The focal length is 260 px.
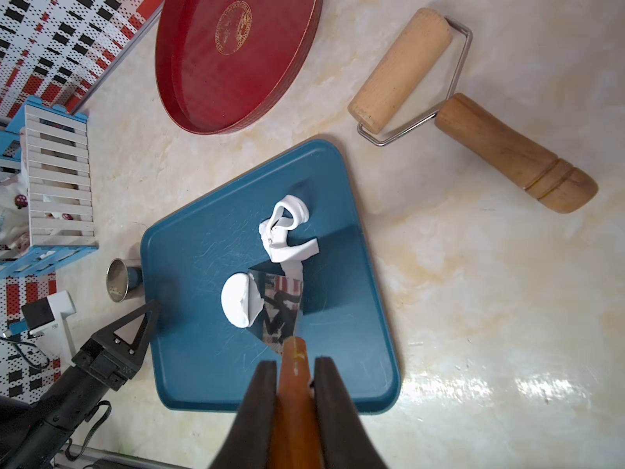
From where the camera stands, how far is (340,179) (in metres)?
0.287

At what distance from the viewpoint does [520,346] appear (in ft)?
0.727

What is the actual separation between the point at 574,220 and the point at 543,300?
6.0cm

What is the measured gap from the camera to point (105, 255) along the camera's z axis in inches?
20.07

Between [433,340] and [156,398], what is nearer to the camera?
[433,340]

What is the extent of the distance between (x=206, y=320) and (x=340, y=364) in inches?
7.87

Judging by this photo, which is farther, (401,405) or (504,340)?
(401,405)

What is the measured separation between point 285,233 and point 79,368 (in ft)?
0.980

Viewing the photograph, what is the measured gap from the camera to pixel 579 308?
20.8cm

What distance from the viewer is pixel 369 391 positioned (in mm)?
267

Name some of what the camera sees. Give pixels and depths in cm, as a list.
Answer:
- wooden roller (403,69): 23.3 cm
- round white dumpling wrapper (238,301): 33.3 cm

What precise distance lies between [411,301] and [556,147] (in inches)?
6.25

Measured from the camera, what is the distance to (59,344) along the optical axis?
0.978 feet

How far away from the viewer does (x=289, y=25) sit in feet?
1.069

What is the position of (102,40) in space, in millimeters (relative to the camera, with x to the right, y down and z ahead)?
(-456, -392, 524)

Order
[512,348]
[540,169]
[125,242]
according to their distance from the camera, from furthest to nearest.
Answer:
[125,242]
[512,348]
[540,169]

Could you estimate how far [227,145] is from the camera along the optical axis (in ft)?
1.206

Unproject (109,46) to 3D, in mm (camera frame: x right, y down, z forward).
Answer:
(-451, -389, 539)
